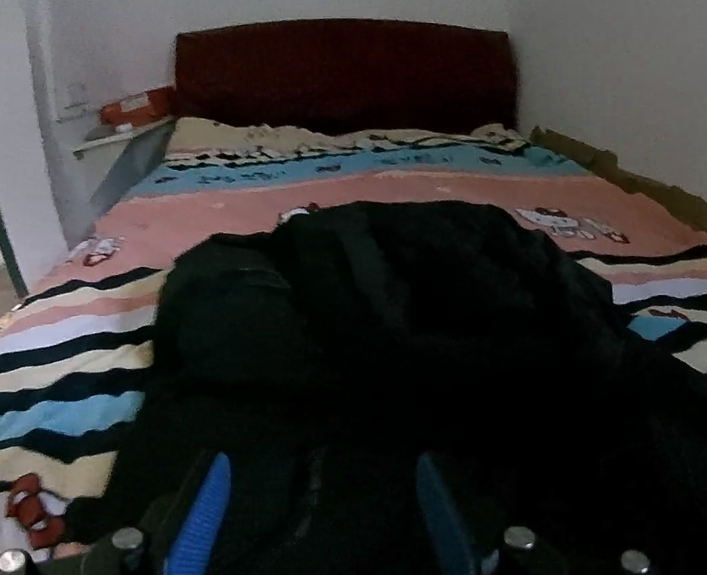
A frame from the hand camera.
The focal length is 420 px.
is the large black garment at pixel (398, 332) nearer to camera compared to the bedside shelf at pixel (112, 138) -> yes
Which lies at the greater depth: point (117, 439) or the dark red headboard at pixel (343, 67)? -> the dark red headboard at pixel (343, 67)
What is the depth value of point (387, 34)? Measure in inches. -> 60.0 in
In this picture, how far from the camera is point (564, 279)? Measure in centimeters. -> 30.1 cm
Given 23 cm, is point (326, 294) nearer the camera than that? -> no
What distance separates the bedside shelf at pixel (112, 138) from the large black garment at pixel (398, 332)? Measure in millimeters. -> 1377 mm
